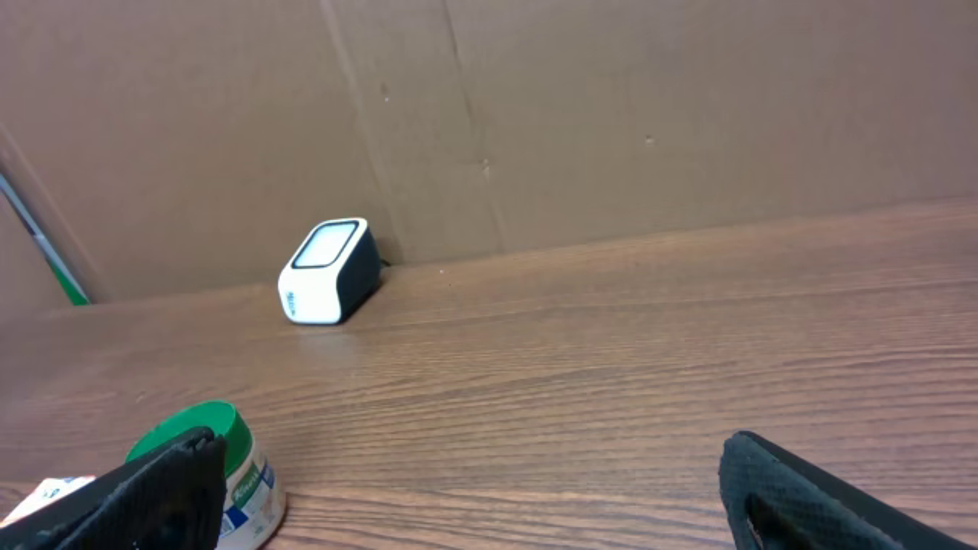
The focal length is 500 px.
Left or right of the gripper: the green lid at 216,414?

left

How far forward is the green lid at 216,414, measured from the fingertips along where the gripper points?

about 0.175 meters

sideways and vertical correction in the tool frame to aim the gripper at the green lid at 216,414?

left: 0.172 meters and down: 0.141 meters

